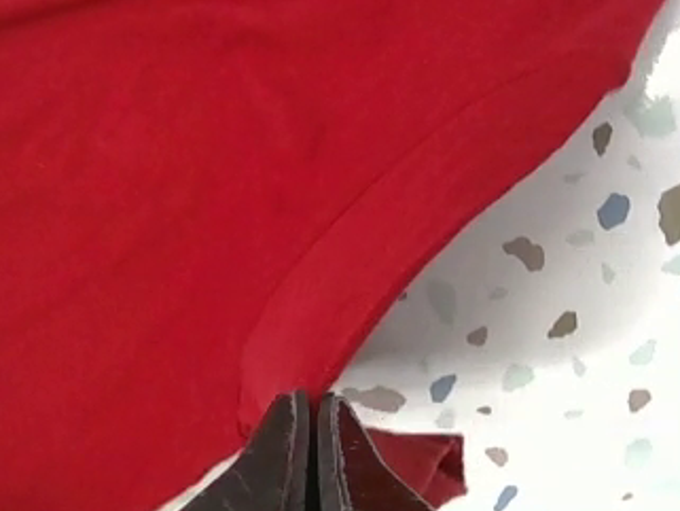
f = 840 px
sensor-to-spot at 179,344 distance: 425 mm
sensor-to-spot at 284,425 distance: 123 mm
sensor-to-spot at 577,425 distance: 367 mm
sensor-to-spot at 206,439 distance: 420 mm
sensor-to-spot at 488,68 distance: 374 mm
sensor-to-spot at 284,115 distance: 405 mm
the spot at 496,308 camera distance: 377 mm
